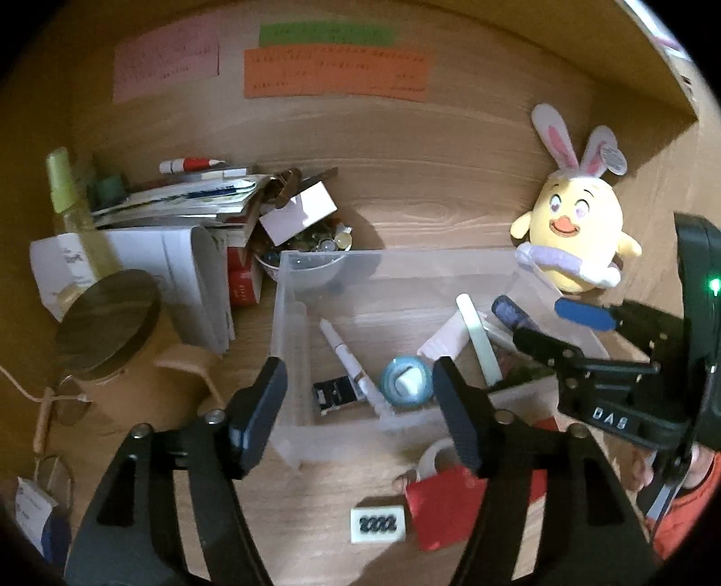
distance camera to the spot at pixel [586, 288] - 29.3 cm
the spot at pixel [441, 194] distance to camera - 35.3 cm
the spot at pixel [427, 66] distance to camera - 23.8 cm
the spot at pixel [163, 443] camera depth - 6.2 cm
distance camera to the spot at pixel [376, 293] - 27.9 cm
